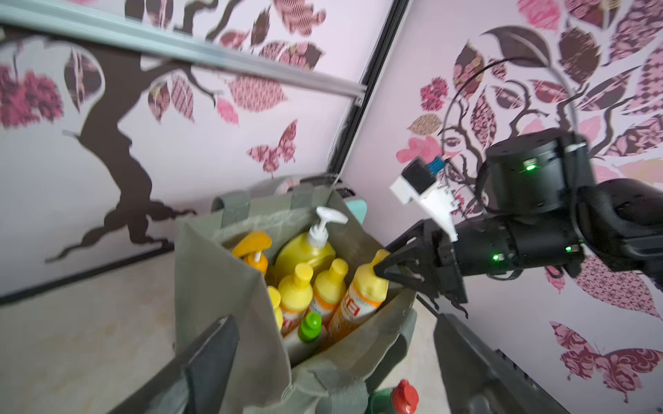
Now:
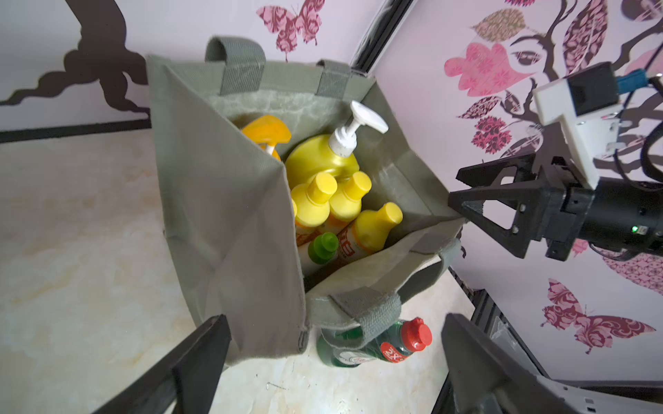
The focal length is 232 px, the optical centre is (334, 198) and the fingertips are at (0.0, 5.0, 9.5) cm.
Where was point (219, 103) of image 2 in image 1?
[220, 233]
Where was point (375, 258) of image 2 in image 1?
[354, 339]
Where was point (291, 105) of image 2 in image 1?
[273, 220]
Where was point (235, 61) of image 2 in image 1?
[230, 207]
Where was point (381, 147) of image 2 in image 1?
[348, 234]
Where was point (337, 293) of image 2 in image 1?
[319, 372]
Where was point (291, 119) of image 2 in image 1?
[274, 230]
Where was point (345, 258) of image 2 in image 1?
[333, 335]
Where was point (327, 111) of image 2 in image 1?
[301, 217]
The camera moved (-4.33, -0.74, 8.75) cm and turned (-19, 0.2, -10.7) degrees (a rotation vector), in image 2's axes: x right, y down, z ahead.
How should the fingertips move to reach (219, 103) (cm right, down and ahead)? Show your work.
In image 1: (220, 233)
Lens distortion: small, but non-square pixels can throw off triangulation
Depth: about 20.0 cm
Right of the camera: about -10.0 cm
Down from the camera: about -7.7 cm
Offset = (right, down, depth) - fingertips = (-10.0, -7.7, 20.0) - (0.0, 5.0, 9.5) = (-10.0, -12.7, 10.5) cm
Is that point where the fingertips would close? no
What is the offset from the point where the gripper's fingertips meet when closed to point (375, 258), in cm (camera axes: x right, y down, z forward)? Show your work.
In image 1: (354, 339)
Lens distortion: small
Without the rotation = (354, 339) rotated by (19, -0.2, 10.7) degrees = (334, 250)
Disparity in x = 334 - 375 = -41 px
Pixels from centre = 334 - 334 = 0 px
Depth = (focal length * move right - pixels from centre * move ahead) / disparity = (232 * (-4.33) - 0 * 8.75) / (-41) = (-1004.56 - 0) / (-41) = -1004.56 / (-41) = 24.5 cm
Right of the camera: about 4.3 cm
Down from the camera: about 5.9 cm
Offset = (right, down, depth) - fingertips = (4.3, 5.9, 24.5) - (0.0, 5.0, 9.5) = (4.3, 0.9, 15.0) cm
Is that point where the fingertips would close? no
